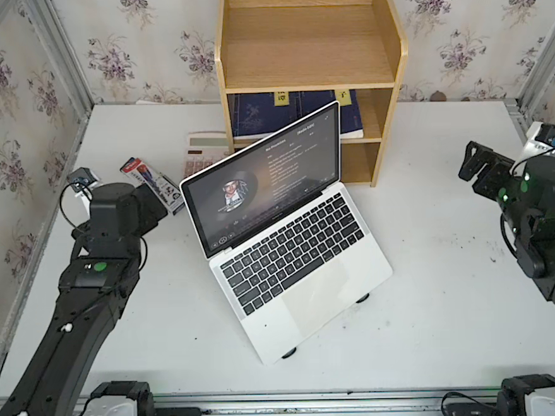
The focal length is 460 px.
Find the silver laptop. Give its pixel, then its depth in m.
(275, 220), 0.864 m
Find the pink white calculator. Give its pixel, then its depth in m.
(202, 148), 1.098 m
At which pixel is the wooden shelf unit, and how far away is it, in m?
(338, 31), 0.915 m
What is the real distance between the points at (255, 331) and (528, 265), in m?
0.47
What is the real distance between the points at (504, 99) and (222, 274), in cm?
91.8
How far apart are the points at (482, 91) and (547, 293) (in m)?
0.80
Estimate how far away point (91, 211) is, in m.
0.60
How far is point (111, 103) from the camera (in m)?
1.25
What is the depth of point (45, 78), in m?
1.08
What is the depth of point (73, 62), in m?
1.14
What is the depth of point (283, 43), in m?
0.90
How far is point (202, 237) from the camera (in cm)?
76.9
